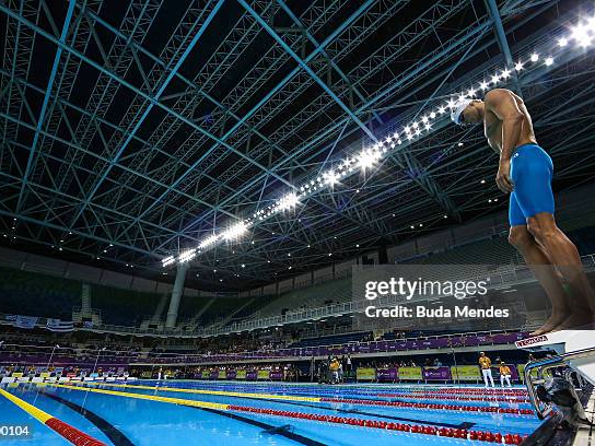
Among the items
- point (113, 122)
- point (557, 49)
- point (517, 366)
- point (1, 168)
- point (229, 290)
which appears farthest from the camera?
point (229, 290)

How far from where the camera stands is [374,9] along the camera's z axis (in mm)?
10926

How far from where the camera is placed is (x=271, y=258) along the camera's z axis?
108ft

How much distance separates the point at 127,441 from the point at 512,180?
5161 mm

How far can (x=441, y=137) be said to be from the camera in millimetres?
15962

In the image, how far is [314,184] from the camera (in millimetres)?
17833

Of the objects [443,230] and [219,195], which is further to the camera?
[443,230]

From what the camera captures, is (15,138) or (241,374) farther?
(241,374)

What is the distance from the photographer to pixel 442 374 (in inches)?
608

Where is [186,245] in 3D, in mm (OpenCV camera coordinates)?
(-10943, 2193, 30001)

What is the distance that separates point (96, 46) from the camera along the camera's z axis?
40.9 ft

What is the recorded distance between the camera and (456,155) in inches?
702

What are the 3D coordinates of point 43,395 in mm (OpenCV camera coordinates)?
(-8982, 6074, 10677)

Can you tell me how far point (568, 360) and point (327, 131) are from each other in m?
14.4

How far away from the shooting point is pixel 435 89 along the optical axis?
13.6 m

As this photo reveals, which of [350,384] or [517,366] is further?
[350,384]

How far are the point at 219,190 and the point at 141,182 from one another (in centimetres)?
549

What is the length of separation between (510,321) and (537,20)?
13853 mm

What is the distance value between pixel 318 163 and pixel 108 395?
1418 centimetres

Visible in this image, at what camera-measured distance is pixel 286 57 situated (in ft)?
40.1

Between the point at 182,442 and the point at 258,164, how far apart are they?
14.5 m

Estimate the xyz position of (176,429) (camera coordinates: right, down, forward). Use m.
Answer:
(-1.88, 3.20, 4.74)

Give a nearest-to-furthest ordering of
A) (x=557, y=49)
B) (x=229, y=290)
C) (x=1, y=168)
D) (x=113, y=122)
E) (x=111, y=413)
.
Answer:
1. (x=111, y=413)
2. (x=557, y=49)
3. (x=113, y=122)
4. (x=1, y=168)
5. (x=229, y=290)
